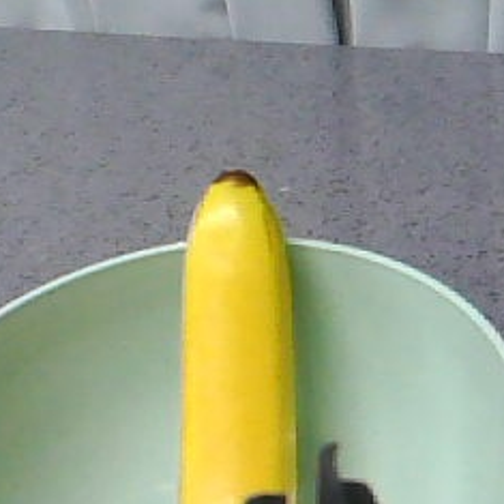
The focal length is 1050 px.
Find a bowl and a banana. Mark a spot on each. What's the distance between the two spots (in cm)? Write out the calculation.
Bowl: pixel (1, 502), depth: about 36.5 cm
Banana: pixel (236, 374), depth: about 34.9 cm
Offset in the image plane: about 9.4 cm
Depth offset = 36.5 - 34.9 = 1.6 cm
Straight-line distance = sqrt(offset in the image plane^2 + depth offset^2) = sqrt(9.4^2 + 1.6^2) = 9.5 cm
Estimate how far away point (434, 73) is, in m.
0.712
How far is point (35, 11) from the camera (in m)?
0.851
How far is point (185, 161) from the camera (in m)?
0.652
